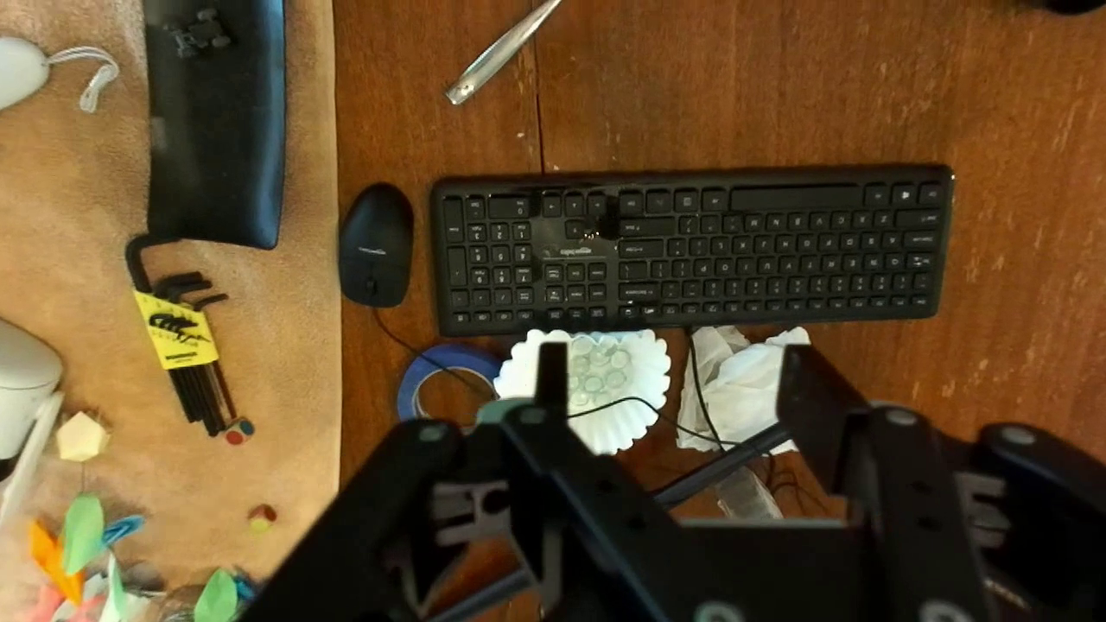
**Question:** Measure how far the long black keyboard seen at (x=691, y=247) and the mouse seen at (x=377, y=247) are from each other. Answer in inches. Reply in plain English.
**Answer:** The direct distance between the long black keyboard seen at (x=691, y=247) and the mouse seen at (x=377, y=247) works out to 10.5 inches.

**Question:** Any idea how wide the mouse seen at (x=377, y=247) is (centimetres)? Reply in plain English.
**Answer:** The mouse seen at (x=377, y=247) measures 6.1 centimetres across.

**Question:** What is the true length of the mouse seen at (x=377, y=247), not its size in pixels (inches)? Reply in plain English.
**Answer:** The span of the mouse seen at (x=377, y=247) along its longest direction is 4.2 inches.

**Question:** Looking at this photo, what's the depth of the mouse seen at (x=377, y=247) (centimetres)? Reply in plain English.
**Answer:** From where the picture was taken, the mouse seen at (x=377, y=247) is about 53.0 centimetres away.

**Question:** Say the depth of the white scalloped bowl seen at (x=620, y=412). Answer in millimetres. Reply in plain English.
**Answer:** The range from the camera to the white scalloped bowl seen at (x=620, y=412) is 573 millimetres.

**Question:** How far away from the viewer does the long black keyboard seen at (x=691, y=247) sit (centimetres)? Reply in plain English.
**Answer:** From where the picture was taken, the long black keyboard seen at (x=691, y=247) is about 54.9 centimetres away.

